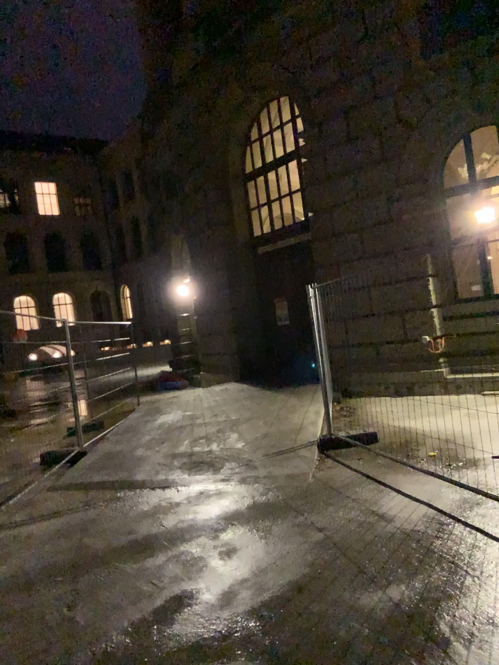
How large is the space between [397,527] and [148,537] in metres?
1.80

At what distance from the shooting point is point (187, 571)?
3.42 metres

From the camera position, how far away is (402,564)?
3.21m

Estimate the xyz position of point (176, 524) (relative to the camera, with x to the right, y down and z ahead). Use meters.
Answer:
(-0.56, 1.55, 4.31)

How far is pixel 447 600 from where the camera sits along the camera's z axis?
279 centimetres

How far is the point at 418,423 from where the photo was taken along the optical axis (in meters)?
4.65

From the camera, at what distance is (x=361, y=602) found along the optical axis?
2832 mm

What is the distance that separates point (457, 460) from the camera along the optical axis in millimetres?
4281

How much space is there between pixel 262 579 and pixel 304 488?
1733mm

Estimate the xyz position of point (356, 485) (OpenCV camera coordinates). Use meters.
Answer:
(0.92, 1.38, 4.75)

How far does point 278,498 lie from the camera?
4.67m

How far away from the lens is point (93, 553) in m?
3.92

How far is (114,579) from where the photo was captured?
3.44 m

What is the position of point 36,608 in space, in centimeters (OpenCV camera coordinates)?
(-121, 162, 318)
